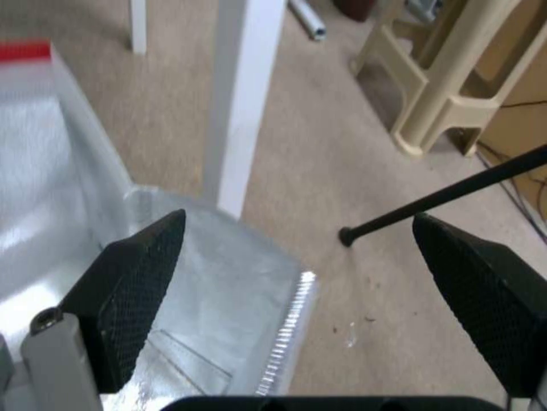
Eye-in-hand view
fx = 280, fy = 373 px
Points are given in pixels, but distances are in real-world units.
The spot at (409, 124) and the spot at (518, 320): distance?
0.750 metres

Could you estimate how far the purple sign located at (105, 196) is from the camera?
This photo doesn't show any purple sign.

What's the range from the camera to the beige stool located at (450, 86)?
0.663 metres

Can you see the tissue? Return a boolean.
false

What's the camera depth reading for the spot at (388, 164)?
0.665 metres

